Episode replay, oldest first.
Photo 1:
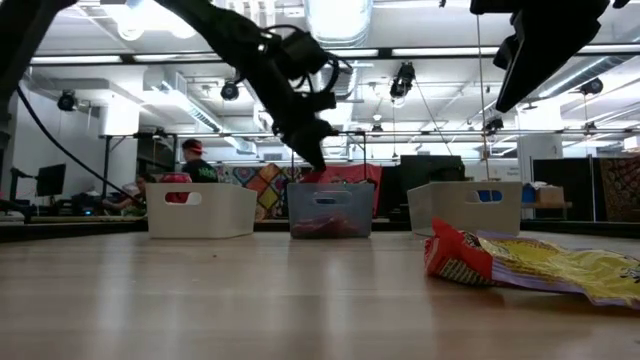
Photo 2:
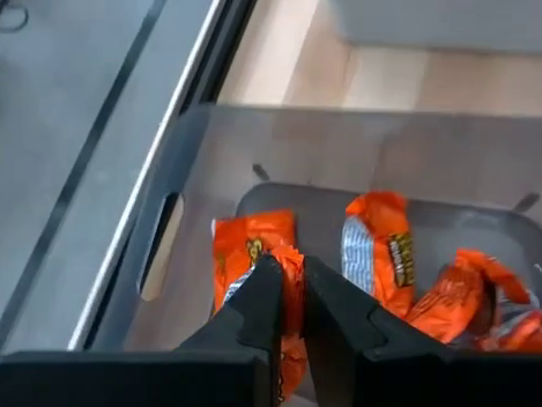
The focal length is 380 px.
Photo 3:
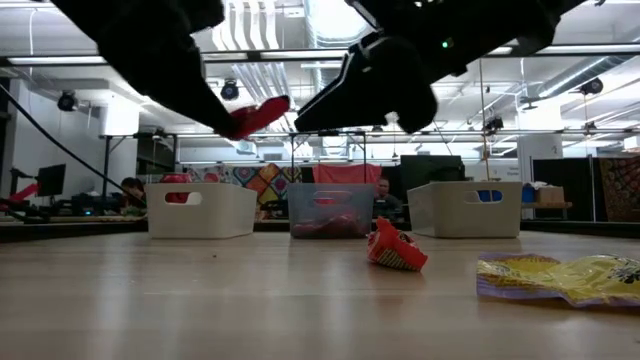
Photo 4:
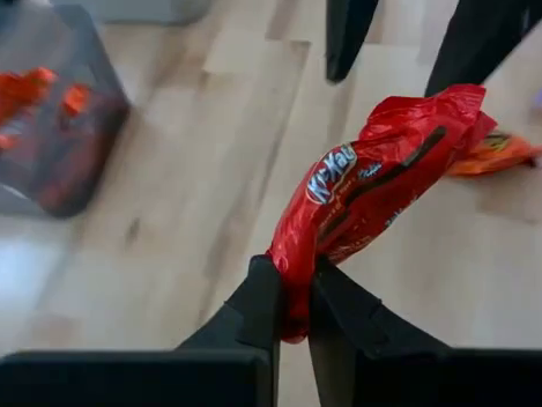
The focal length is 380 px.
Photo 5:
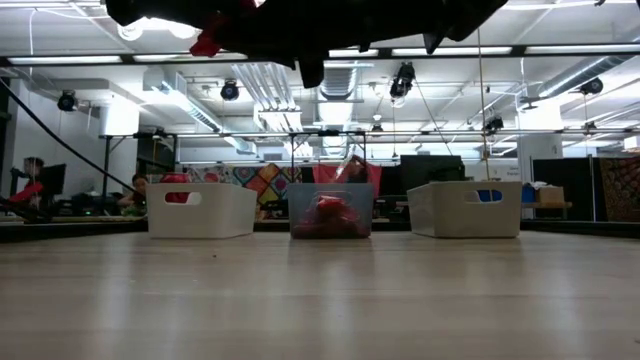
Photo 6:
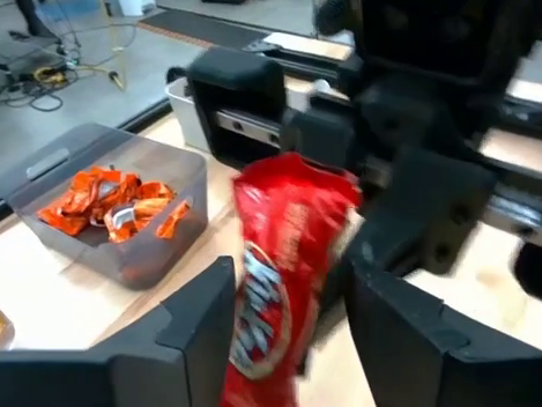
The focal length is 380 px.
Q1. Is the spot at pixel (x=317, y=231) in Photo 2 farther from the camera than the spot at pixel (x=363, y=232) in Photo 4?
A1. yes

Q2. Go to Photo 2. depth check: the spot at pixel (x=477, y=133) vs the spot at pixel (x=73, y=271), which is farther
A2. spot at pixel (x=73, y=271)

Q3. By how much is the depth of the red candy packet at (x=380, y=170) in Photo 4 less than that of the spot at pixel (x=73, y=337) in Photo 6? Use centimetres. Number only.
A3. 23.4

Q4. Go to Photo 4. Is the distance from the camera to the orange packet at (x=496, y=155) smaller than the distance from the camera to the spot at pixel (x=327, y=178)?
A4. no

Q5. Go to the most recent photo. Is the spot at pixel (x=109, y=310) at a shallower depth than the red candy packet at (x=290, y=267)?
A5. no

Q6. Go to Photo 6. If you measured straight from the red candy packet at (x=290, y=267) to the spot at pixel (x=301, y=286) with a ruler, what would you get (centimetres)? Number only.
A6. 0.6

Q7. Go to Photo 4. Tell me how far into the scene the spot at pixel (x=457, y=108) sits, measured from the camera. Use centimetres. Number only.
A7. 10.2

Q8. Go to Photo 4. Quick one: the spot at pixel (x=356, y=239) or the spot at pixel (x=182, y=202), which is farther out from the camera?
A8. spot at pixel (x=182, y=202)

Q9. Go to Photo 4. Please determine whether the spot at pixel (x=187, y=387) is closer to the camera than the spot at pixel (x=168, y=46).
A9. yes

